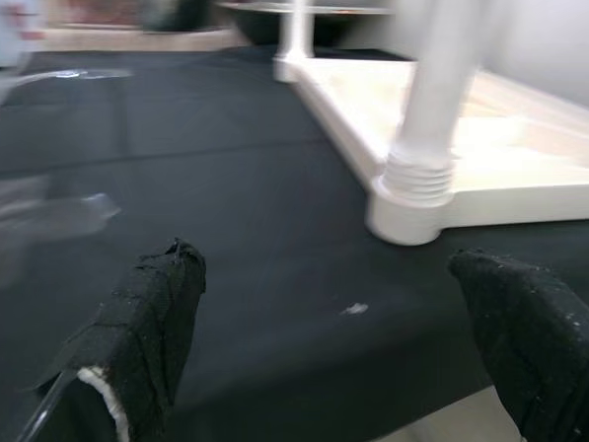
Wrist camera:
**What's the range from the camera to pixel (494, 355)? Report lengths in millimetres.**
83

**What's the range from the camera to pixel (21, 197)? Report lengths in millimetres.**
342

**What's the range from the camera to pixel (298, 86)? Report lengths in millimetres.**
675

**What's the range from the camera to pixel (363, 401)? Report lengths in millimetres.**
249

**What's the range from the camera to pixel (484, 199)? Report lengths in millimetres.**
320

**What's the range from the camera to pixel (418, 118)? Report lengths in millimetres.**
273

